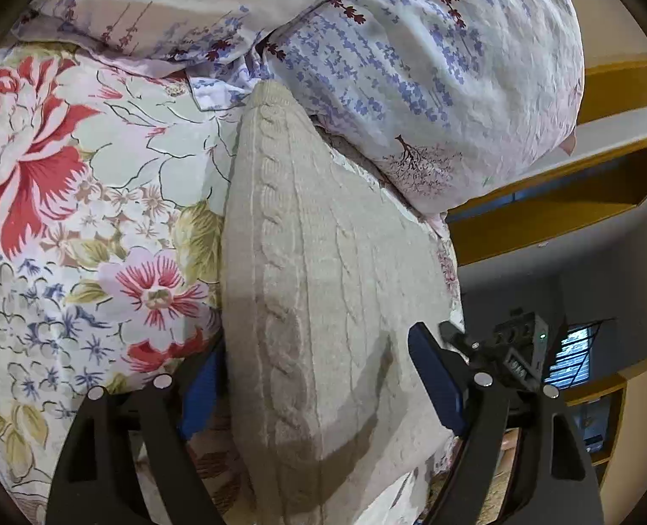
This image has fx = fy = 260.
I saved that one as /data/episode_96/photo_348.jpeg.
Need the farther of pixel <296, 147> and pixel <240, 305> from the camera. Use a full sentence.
Of pixel <296, 147> and pixel <240, 305>, the more distant from the viewpoint is pixel <296, 147>.
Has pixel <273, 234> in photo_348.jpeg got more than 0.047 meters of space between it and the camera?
yes
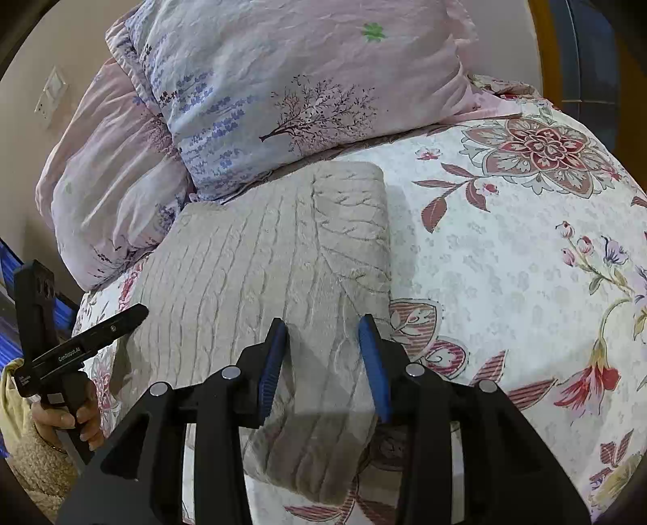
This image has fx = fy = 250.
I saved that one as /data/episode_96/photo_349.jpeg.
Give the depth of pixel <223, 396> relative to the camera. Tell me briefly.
The camera's distance to pixel <223, 396> comes out to 0.064 meters.
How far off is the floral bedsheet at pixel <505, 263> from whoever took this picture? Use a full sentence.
From the viewpoint of this photo, the floral bedsheet at pixel <505, 263> is 0.129 meters away.
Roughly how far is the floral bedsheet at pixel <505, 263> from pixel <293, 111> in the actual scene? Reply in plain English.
Straight-line distance, the floral bedsheet at pixel <505, 263> to pixel <293, 111>: 0.251 meters.
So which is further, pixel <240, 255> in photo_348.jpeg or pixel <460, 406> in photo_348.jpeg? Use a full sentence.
Of the two, pixel <240, 255> in photo_348.jpeg and pixel <460, 406> in photo_348.jpeg, the farther is pixel <240, 255> in photo_348.jpeg.
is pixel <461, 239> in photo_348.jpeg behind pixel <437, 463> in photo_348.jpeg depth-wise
yes
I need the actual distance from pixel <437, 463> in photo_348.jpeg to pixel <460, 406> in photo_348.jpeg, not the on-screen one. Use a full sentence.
Taking depth into account, pixel <437, 463> in photo_348.jpeg and pixel <460, 406> in photo_348.jpeg are 0.343 meters apart.
